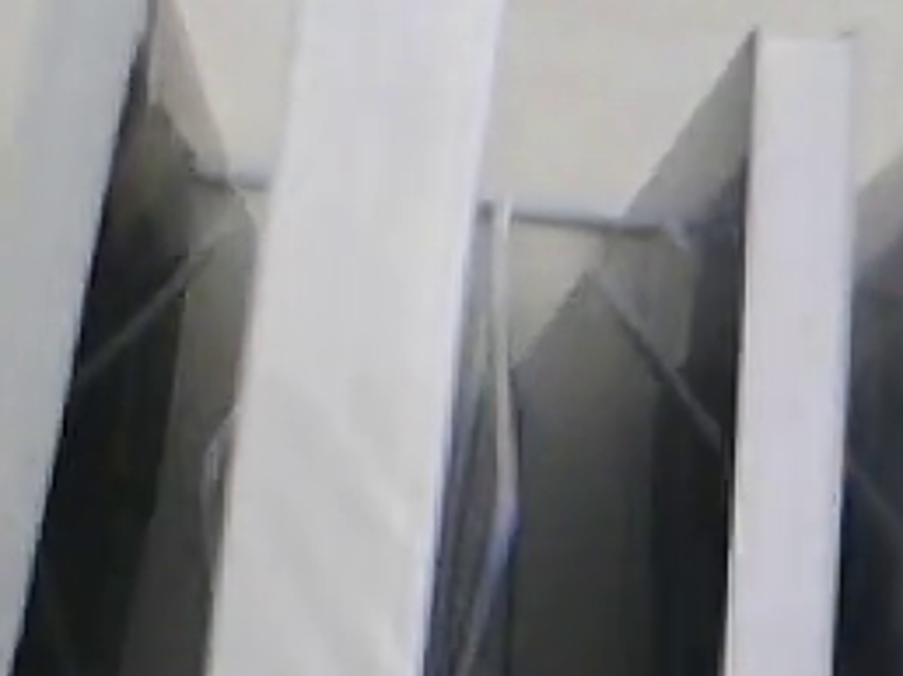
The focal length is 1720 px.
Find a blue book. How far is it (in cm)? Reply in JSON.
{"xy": [351, 327], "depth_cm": 9.7}
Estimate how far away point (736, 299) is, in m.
0.191
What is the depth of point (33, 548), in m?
0.188
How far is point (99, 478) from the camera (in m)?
0.212
